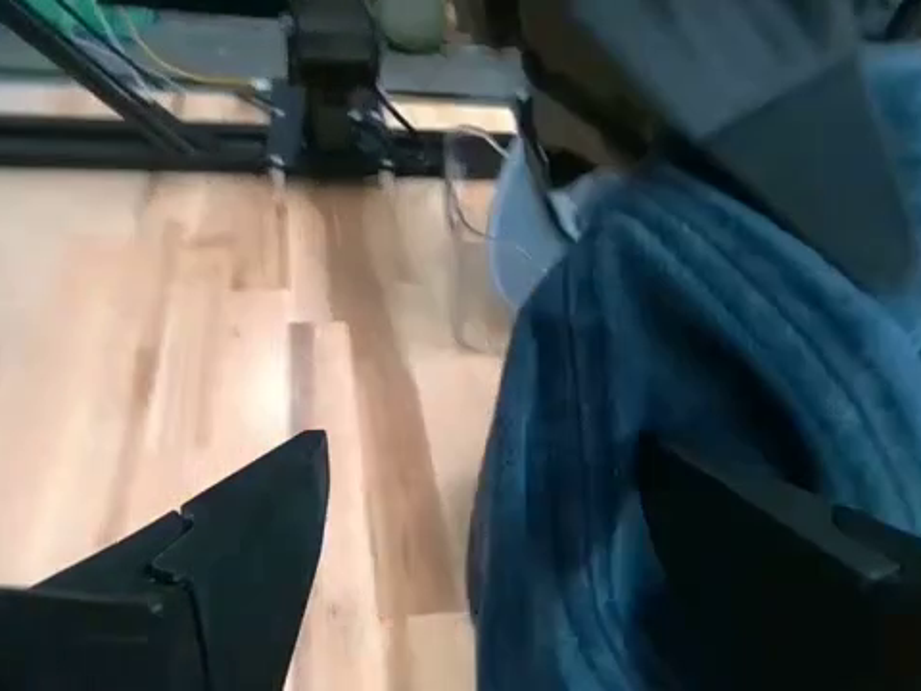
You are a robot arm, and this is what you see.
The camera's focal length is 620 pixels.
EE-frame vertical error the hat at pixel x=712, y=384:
up by 14mm
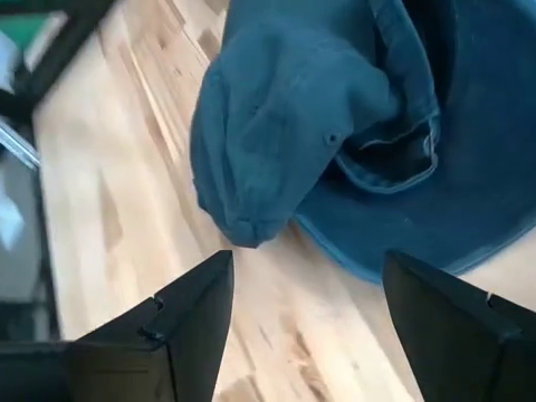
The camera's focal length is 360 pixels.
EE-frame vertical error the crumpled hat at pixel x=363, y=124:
up by 26mm
